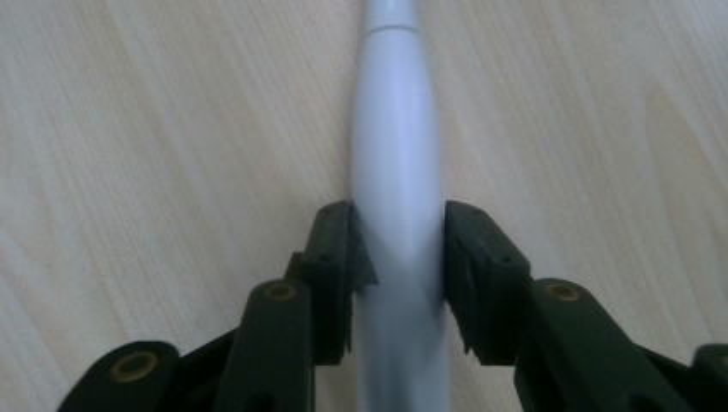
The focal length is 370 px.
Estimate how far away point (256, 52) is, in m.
0.116
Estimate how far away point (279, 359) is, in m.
0.053
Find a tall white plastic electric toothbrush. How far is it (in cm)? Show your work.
Pixel: (400, 349)
Opposite edges: (357, 207), (441, 204)
Apparent size = √((441 − 357)² + (207 − 204)²) = 84 px
True size ≈ 2.0 cm
Distance = focal length × true size / apparent size = 370 × 2.0 / 84 = 8.8 cm
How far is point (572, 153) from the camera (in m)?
0.122
